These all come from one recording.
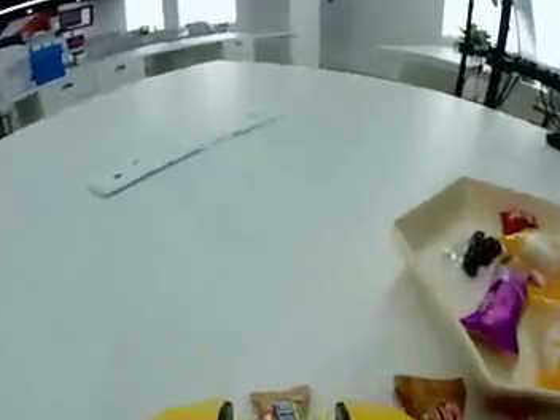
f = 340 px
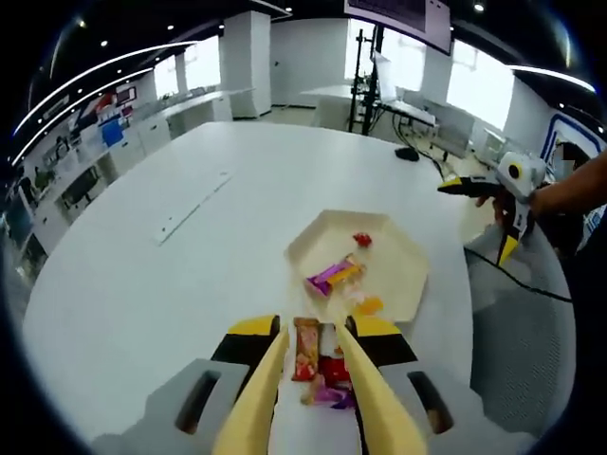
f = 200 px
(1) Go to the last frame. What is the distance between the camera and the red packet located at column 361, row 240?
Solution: From the lens, the red packet located at column 361, row 240 is about 12.1 in away.
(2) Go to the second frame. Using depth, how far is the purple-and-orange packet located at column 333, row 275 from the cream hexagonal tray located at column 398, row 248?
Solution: A straight line from the purple-and-orange packet located at column 333, row 275 to the cream hexagonal tray located at column 398, row 248 would be 5.3 in long.
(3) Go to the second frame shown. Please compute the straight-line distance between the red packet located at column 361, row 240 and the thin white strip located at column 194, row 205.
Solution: From the red packet located at column 361, row 240 to the thin white strip located at column 194, row 205 it is 14.3 in.
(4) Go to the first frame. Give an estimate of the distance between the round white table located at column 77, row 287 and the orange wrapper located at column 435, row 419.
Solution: The estimated distance from the orange wrapper located at column 435, row 419 to the round white table located at column 77, row 287 is 9.1 in.
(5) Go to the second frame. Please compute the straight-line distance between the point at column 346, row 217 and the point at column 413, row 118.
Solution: Straight-line distance, the point at column 346, row 217 to the point at column 413, row 118: 25.0 in.
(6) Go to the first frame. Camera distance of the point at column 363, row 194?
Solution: The z-distance from the camera to the point at column 363, row 194 is 11.5 in.
